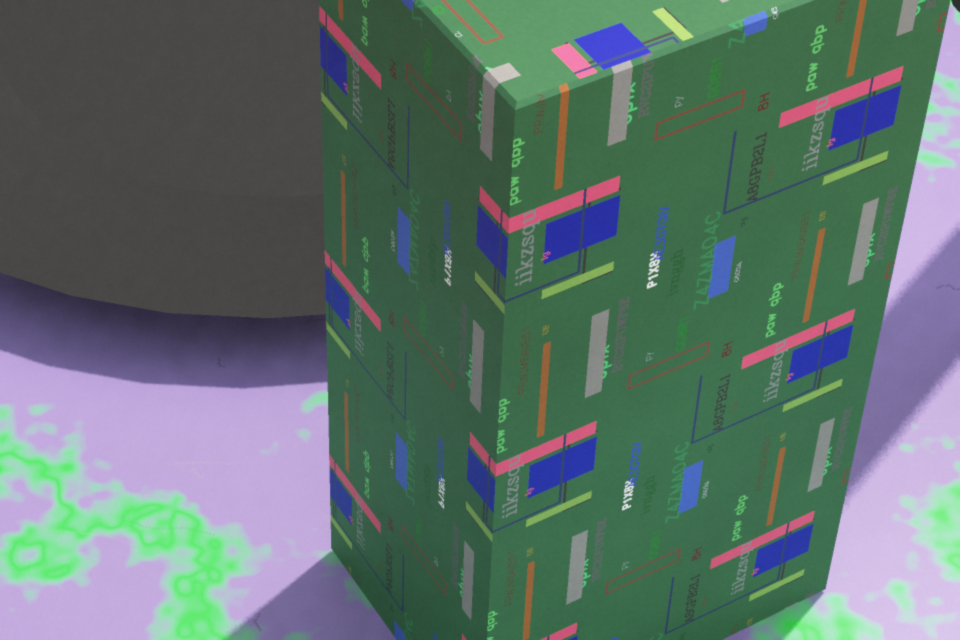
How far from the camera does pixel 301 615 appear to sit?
509mm

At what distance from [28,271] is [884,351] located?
20.6cm

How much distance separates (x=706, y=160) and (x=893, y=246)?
6.4cm

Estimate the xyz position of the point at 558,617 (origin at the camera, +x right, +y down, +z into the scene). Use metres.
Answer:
(0.015, 0.059, 0.464)

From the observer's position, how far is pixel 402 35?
0.389 metres

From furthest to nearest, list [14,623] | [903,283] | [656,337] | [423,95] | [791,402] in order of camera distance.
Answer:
1. [903,283]
2. [14,623]
3. [791,402]
4. [656,337]
5. [423,95]

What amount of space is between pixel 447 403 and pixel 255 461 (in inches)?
4.74

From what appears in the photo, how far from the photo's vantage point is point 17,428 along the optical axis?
0.545 m

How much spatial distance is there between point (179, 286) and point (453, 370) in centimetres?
15.2

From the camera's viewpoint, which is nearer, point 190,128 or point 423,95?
point 423,95

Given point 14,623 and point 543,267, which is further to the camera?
point 14,623

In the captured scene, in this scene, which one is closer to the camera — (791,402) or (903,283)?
(791,402)

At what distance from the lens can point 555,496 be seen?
436 mm

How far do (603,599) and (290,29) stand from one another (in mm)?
236

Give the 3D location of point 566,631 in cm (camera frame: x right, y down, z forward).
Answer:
(1.7, 6.2, 46.9)

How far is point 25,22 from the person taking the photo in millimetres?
646

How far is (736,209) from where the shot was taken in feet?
1.343

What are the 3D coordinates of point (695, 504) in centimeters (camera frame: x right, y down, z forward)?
(4.3, 3.6, 46.5)

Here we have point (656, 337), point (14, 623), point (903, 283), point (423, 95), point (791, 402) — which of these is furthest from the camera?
point (903, 283)

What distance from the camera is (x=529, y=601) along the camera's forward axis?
1.492ft

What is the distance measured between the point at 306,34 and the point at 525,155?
11.25 inches

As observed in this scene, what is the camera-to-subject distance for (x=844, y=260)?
1.437 ft

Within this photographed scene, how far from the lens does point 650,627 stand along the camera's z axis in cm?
48.6
